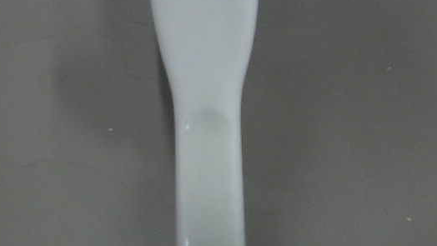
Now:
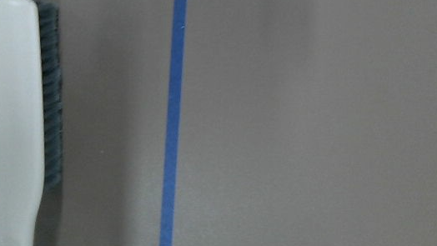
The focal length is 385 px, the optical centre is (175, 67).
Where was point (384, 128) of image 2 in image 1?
out of view
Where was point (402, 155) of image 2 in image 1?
out of view
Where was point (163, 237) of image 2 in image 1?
out of view
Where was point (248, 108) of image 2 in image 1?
out of view
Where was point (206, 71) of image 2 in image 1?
out of view
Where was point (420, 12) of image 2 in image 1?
out of view
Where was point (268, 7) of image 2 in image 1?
out of view
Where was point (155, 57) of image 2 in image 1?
out of view
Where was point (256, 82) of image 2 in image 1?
out of view
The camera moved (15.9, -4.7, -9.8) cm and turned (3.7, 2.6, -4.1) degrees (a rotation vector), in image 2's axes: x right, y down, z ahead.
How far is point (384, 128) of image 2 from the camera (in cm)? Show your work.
In image 1: out of view, so can't triangulate
Depth by eye ≈ 30.5 cm
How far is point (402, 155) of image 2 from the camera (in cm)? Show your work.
In image 1: out of view, so can't triangulate
Depth by eye ≈ 30.6 cm
